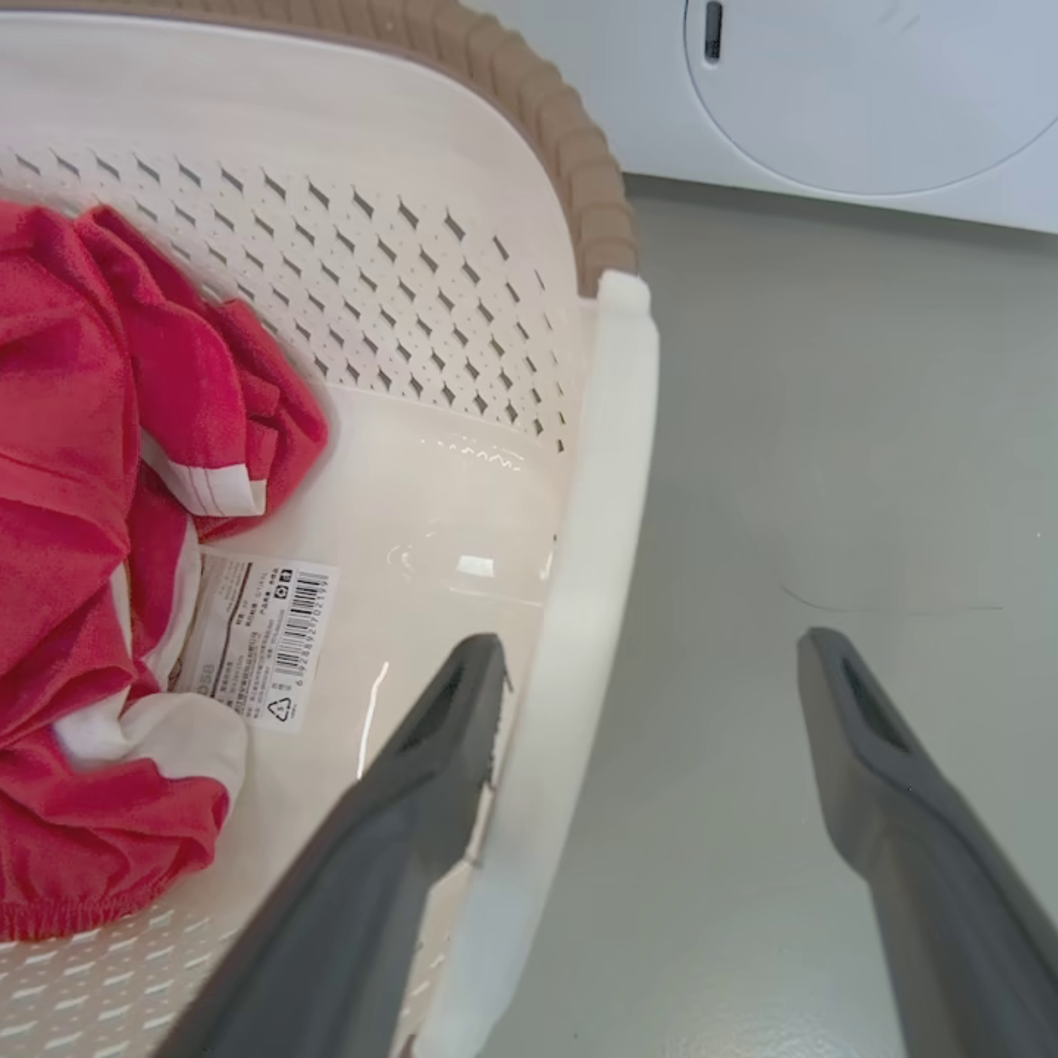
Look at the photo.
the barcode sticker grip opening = 4 cm
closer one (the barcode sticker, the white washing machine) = the white washing machine
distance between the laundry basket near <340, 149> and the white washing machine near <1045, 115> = 19 cm
